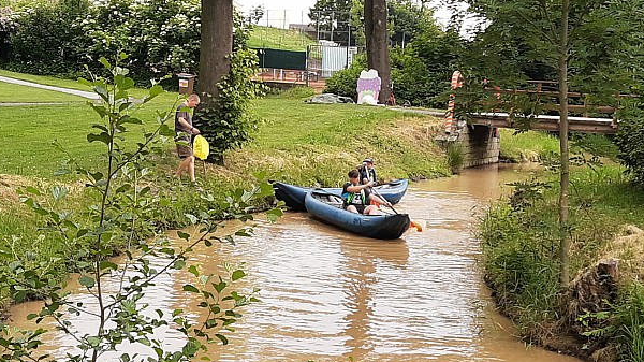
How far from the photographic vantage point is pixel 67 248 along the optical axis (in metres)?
3.89

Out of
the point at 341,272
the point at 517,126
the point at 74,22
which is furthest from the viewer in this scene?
the point at 74,22

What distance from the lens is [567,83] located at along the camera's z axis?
998 cm

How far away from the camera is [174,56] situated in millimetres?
32211

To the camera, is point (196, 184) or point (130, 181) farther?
point (196, 184)

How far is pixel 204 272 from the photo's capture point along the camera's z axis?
40.3 ft

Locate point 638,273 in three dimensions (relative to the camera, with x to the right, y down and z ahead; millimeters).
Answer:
(2828, 825, 8888)

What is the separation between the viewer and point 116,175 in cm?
392

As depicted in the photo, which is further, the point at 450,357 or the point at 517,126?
the point at 517,126

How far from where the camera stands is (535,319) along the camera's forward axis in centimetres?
963

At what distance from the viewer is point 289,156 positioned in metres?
19.2

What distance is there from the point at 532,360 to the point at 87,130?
12.8 m

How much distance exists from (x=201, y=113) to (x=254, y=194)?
42.3 feet

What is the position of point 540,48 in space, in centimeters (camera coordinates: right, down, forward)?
(216, -131, 982)

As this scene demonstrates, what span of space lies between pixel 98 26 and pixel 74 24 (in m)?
0.96

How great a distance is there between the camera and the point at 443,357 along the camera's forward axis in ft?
29.8

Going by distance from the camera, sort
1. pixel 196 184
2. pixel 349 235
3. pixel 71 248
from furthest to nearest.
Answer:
pixel 349 235, pixel 196 184, pixel 71 248

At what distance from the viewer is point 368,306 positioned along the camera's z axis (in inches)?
432

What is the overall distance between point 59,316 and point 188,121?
11914 millimetres

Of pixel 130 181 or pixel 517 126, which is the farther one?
pixel 517 126

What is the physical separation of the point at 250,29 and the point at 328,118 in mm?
9407

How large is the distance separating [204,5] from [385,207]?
4.51m

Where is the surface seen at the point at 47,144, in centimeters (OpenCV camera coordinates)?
(-472, -63, 1718)
